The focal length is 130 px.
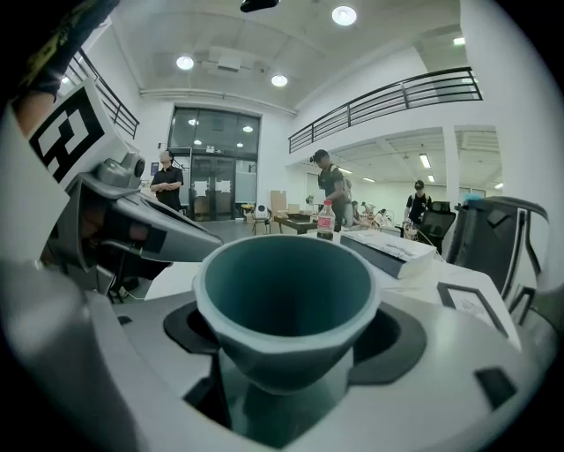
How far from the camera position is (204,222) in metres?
4.54

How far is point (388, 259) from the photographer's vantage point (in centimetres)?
26.3

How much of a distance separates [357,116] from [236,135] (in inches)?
172.77

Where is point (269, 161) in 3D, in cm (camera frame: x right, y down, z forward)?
(-65.8, -257.3, 521.0)

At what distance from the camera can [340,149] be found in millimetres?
3193

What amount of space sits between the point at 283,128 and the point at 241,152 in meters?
2.19

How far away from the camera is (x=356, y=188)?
6218 millimetres

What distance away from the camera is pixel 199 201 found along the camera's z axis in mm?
4516

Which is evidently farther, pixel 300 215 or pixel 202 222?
pixel 202 222

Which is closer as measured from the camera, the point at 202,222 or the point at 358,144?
the point at 358,144

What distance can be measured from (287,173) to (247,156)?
6.166ft

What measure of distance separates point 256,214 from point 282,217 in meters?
1.73

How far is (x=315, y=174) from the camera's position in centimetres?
638.9

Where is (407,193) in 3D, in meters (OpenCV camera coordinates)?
(4.949, -1.178, 4.168)

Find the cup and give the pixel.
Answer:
[287, 300]

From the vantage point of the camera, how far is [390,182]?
475.0 centimetres

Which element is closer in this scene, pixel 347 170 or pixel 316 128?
pixel 316 128

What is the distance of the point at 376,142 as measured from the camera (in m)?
2.39
